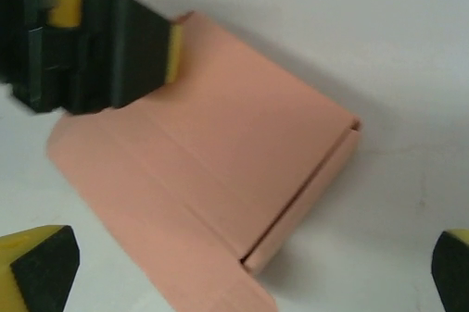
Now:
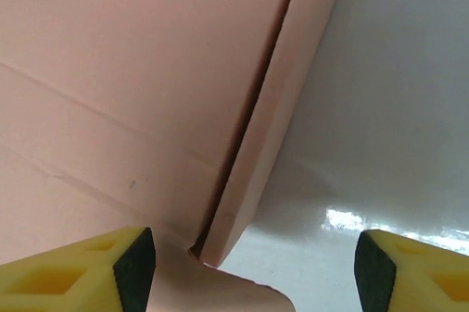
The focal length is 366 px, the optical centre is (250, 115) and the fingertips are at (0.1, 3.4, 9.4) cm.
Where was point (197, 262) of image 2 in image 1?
[241, 268]
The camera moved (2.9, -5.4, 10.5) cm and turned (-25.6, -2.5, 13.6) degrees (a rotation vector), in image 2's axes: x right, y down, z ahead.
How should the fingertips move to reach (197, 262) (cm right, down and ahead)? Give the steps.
Same point in image 1: (241, 268)
Lens distortion: small
Without the rotation = (241, 268) rotated by (25.6, 2.5, -13.6) degrees = (272, 94)
Disparity in y = 94 - 262 = -168 px
Pixels from centre = 94 - 115 = -21 px
Depth = (focal length * move down - pixels from centre * move ahead) / disparity = (366 * (-5.4) - (-21) * 10.5) / (-168) = (-1976.4 - (-220.5)) / (-168) = -1755.9 / (-168) = 10.5 cm
Right of the camera = (x - centre x) * depth / focal length = (197 - 250) * 10.5 / 366 = -1.5 cm
Down from the camera = (y - centre y) * depth / focal length = (262 - 115) * 10.5 / 366 = 4.2 cm
Offset = (right, down, depth) - fingertips = (-1.5, 4.2, 10.5) - (0.1, 3.4, 9.4) = (-1.6, 0.8, 1.1) cm
Between the fingers? maybe
